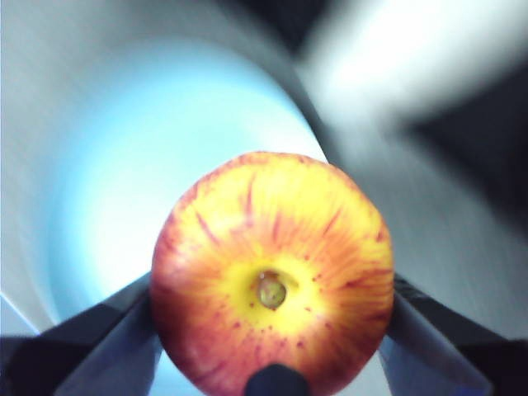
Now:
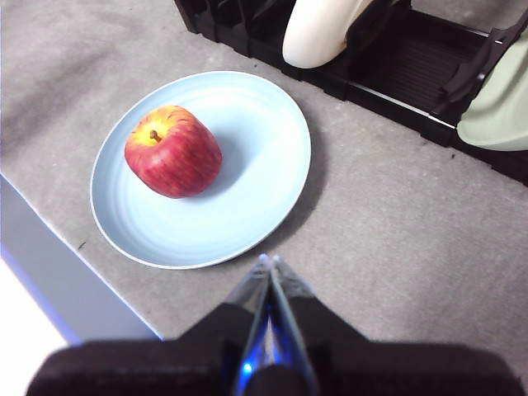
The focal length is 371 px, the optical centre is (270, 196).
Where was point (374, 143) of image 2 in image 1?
[429, 202]
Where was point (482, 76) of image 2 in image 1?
out of view
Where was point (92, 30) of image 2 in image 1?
out of view
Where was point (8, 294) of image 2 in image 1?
out of view
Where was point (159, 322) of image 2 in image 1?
out of view
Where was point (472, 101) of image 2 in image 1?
out of view
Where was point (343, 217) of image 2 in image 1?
hidden
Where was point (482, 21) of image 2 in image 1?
out of view
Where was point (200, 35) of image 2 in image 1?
out of view
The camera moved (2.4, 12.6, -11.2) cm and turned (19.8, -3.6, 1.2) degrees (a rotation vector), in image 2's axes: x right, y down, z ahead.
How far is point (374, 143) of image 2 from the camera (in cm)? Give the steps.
Match in image 1: (429, 202)
Lens distortion: small
With the camera's turn undone = (429, 202) rotated by (-19.8, 3.6, -1.2) degrees = (471, 335)
Parallax in y = 335 - 143 = 192 px
Pixels from centre = 335 - 196 = 139 px
Depth = (focal length * move down - pixels from centre * move ahead) / parallax = (371 * 12.6 - 139 * (-11.2)) / 192 = (4674.6 - (-1556.8)) / 192 = 6231.4 / 192 = 32.5 cm
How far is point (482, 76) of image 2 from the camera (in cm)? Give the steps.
Match in image 1: out of view, so can't triangulate
Depth: about 29.1 cm
